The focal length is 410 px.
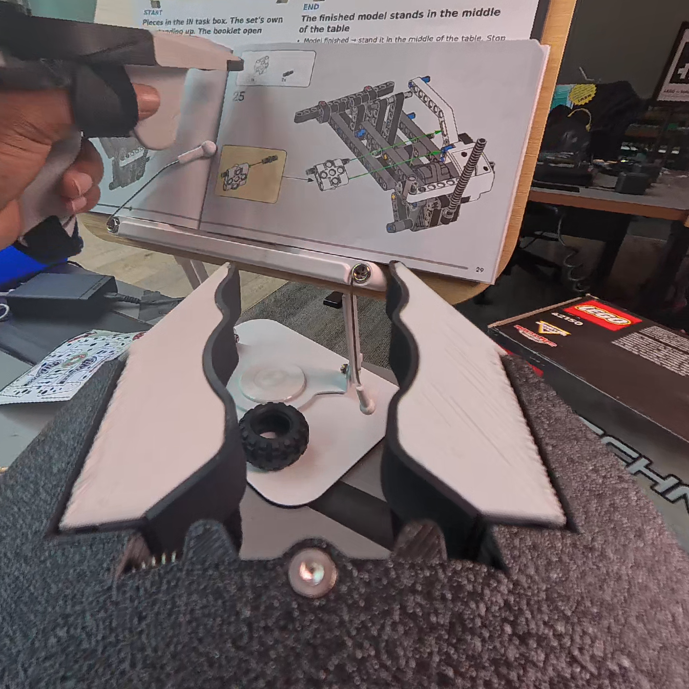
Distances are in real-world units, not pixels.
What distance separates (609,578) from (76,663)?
66 mm

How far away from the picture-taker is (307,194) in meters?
0.245

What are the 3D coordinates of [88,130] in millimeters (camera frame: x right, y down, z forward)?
(-128, -107, 187)

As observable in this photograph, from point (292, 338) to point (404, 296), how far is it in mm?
352

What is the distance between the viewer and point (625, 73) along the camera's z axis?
2694mm

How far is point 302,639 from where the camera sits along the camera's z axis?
49 mm

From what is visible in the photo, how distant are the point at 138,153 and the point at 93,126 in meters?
0.099

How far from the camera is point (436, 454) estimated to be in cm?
7.4

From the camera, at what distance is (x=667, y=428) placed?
177 mm

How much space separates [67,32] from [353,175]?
0.494 ft

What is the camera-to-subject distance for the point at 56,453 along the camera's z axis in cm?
6.9

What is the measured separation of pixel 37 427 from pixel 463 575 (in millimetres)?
393

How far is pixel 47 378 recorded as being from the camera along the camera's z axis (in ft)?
1.178

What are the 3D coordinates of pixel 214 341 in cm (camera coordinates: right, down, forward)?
(-3.1, -0.1, 9.6)

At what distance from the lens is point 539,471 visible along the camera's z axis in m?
0.073

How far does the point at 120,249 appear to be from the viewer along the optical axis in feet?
7.776

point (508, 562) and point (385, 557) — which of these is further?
point (385, 557)

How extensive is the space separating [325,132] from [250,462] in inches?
9.13

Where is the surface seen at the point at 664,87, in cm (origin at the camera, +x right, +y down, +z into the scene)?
(136.9, -112.1, 178.4)

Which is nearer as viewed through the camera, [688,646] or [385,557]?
[688,646]
